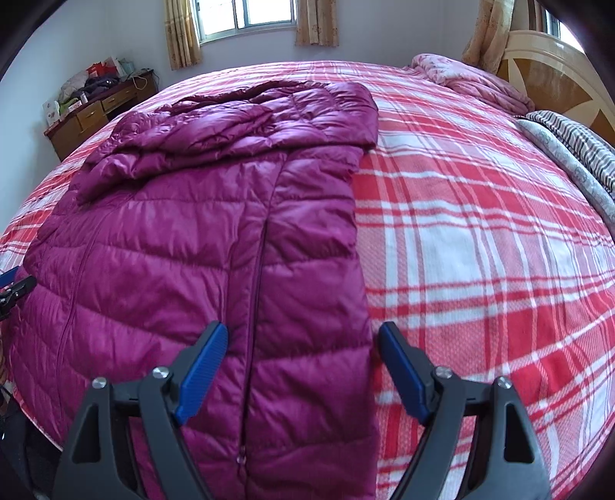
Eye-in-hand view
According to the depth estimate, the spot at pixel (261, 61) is 153.1 cm from the camera.
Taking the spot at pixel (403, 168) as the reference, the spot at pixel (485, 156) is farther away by 2.9 cm.
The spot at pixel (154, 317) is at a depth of 10.6 cm.
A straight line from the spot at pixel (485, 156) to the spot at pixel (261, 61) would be 222.6 cm long.
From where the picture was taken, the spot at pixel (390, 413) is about 9.1 cm away.
